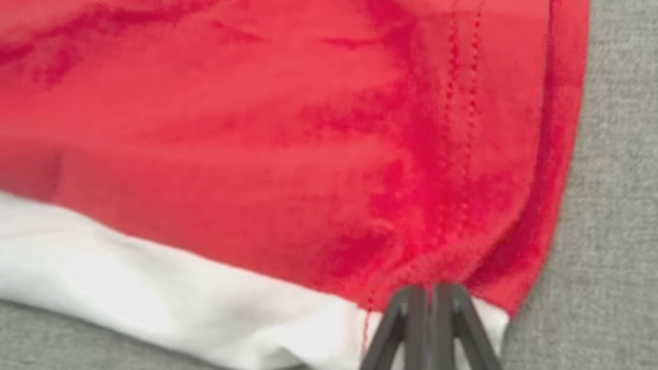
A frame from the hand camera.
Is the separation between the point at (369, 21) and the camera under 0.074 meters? No.
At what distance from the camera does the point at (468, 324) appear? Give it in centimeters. Around 9 centimeters.
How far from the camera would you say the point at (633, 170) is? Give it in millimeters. Around 106 millimeters.
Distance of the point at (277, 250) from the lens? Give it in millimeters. Around 118 millimeters.
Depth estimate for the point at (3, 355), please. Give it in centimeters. Around 14 centimeters.
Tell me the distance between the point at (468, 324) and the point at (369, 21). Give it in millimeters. Around 83 millimeters.
